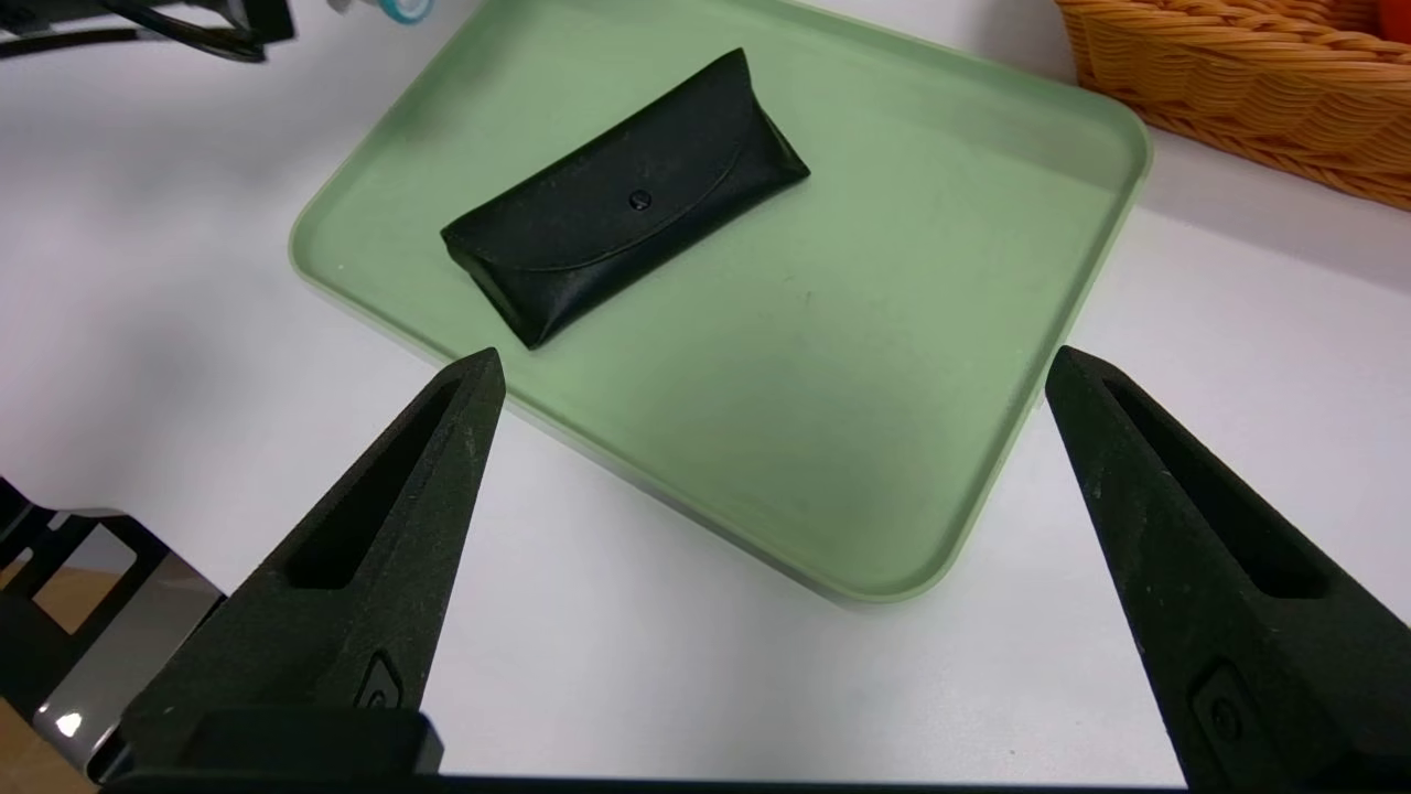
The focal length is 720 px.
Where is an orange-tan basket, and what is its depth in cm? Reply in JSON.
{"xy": [1245, 87], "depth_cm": 28.8}
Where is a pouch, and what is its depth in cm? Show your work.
Pixel: (629, 208)
Edge pixels: (482, 292), (768, 117)
Size in pixels = sqrt((768 - 482)**2 + (292 - 117)**2) = 335 px
True size ~ 16.3 cm
Distance from the camera = focal length * true size / size in pixels = 720 * 16.3 / 335 = 35.0 cm
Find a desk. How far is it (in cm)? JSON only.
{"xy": [165, 277], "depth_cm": 41.3}
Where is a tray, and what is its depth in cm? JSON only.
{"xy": [883, 387], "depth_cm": 31.6}
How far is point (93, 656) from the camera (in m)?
0.45
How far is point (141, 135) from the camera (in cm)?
46.2
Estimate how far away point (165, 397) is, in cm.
38.1
